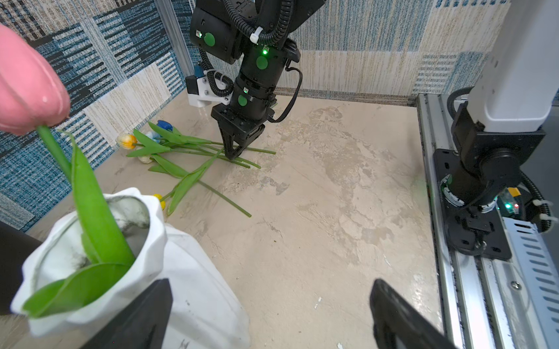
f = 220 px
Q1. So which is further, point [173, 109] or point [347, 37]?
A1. Point [173, 109]

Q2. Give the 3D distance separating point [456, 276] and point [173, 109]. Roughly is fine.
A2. 0.75 m

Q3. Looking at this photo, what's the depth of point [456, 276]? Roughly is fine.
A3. 0.32 m

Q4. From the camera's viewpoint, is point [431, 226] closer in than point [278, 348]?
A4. No

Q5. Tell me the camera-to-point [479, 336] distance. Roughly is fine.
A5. 0.28 m

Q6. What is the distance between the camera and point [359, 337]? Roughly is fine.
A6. 0.28 m

